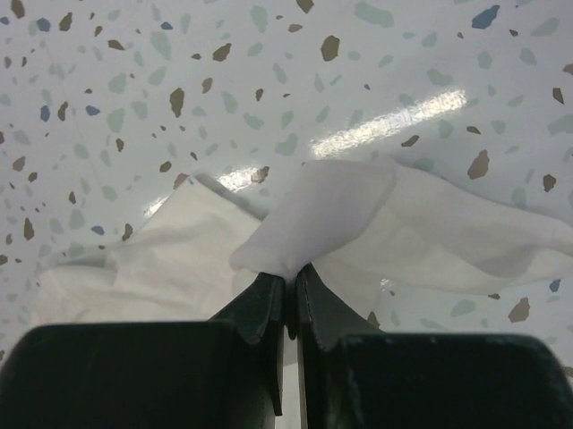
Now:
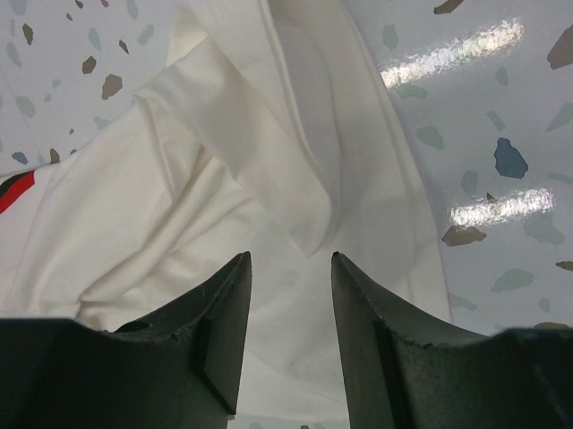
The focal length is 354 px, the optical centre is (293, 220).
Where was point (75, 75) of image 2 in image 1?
[153, 173]
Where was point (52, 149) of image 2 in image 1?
[127, 224]
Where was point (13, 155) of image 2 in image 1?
[93, 228]
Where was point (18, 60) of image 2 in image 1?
[109, 162]
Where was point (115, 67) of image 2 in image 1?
[185, 169]
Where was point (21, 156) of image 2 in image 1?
[100, 229]
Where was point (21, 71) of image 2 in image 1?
[110, 169]
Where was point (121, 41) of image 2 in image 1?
[192, 152]
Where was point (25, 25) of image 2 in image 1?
[119, 139]
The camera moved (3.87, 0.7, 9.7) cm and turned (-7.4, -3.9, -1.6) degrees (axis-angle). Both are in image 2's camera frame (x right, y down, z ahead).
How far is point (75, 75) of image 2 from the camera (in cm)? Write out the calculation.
Same point in image 1: (153, 173)
Lens distortion: small
Without the rotation = (153, 173) rotated by (7.4, 3.9, 1.6) degrees = (179, 124)
Parallax in x = 179 − 75 = 104 px
Pixels from centre = 179 − 293 = -114 px
Depth = (focal length × move right − pixels from centre × move ahead) ÷ parallax = (354 × 3.87 − (-114) × 9.7) ÷ 104 = (1369.98 − (-1105.8)) ÷ 104 = 2475.78 ÷ 104 = 23.8 cm
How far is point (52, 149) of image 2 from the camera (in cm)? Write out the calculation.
Same point in image 1: (127, 224)
Lens distortion: small
Without the rotation = (127, 224) rotated by (7.4, 3.9, 1.6) degrees = (155, 174)
Parallax in x = 155 − 52 = 103 px
Pixels from centre = 155 − 293 = -138 px
Depth = (focal length × move right − pixels from centre × move ahead) ÷ parallax = (354 × 3.87 − (-138) × 9.7) ÷ 103 = (1369.98 − (-1338.6)) ÷ 103 = 2708.58 ÷ 103 = 26.3 cm
